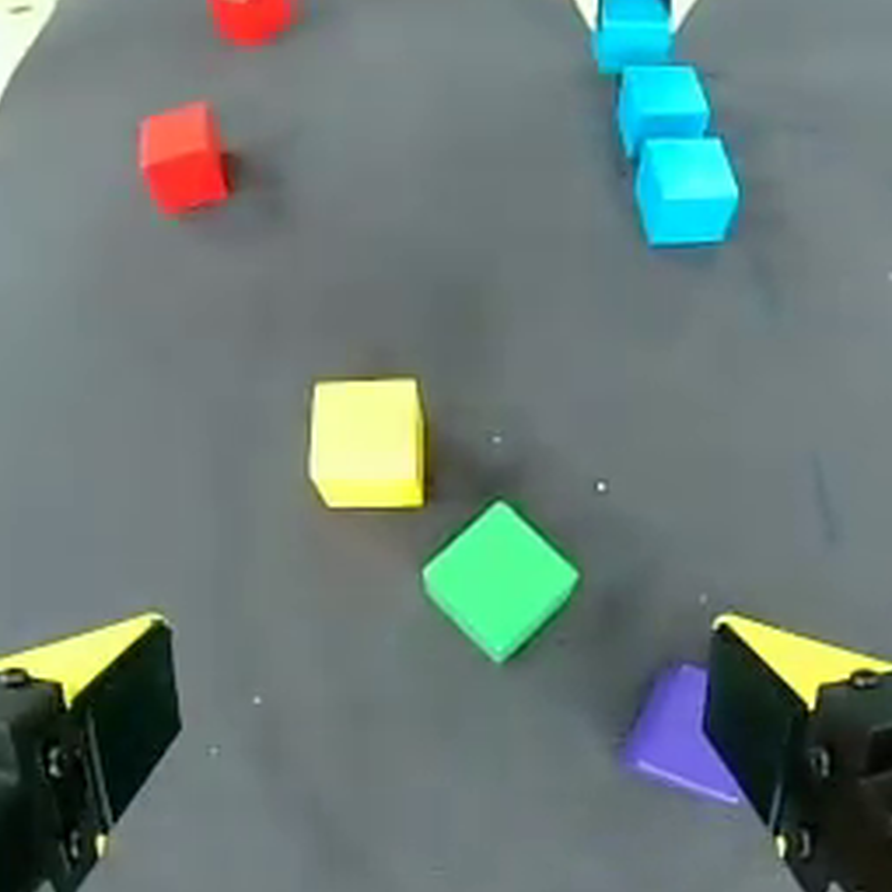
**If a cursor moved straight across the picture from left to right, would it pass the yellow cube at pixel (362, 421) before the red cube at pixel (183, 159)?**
no

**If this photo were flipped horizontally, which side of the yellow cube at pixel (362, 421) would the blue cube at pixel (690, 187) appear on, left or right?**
left

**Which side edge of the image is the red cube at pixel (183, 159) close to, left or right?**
left

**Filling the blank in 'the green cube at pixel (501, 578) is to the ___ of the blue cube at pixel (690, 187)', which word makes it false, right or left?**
right

